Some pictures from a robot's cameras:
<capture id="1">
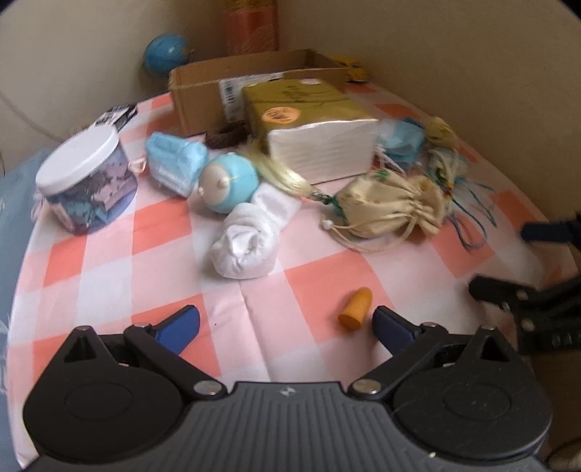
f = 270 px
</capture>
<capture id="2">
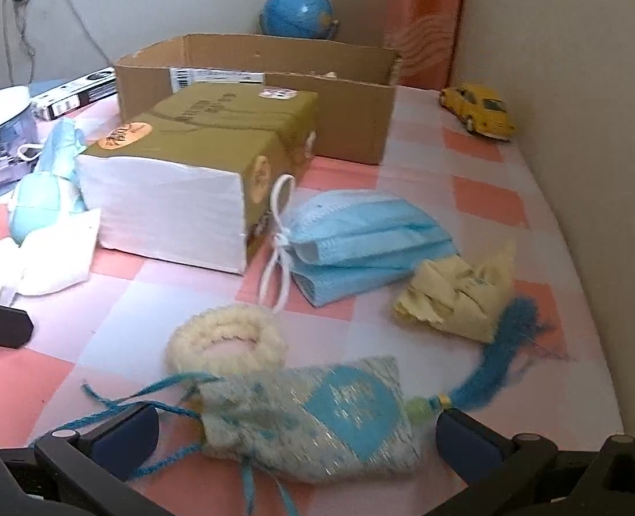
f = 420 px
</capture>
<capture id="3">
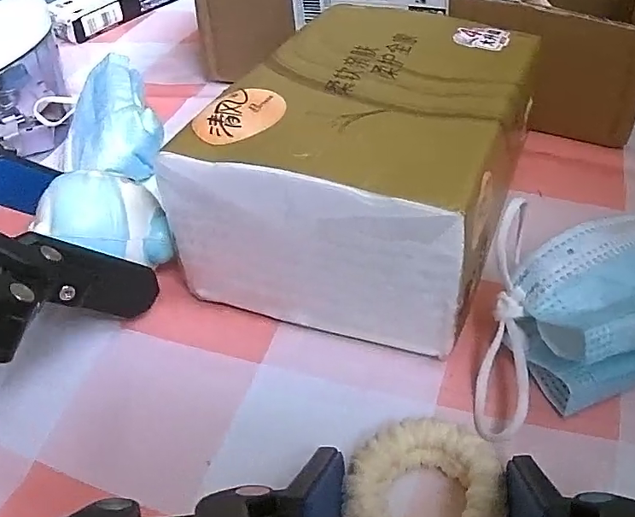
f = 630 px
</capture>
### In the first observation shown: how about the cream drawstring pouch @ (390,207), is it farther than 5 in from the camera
Yes

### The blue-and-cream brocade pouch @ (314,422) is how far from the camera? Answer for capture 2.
Maybe 4.8 in.

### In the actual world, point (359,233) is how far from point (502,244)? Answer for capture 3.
Straight line: 3.0 in.

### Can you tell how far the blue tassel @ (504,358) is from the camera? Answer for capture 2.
Somewhere near 7.1 in.

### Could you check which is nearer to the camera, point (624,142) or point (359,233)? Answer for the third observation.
Point (359,233), I think.

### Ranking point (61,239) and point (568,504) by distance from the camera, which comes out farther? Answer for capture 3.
Looks like point (61,239).

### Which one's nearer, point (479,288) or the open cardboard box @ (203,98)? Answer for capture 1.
Point (479,288) is nearer.

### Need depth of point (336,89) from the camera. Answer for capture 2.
Depth: 11.2 in.

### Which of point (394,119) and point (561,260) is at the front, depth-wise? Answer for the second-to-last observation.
That's point (561,260).

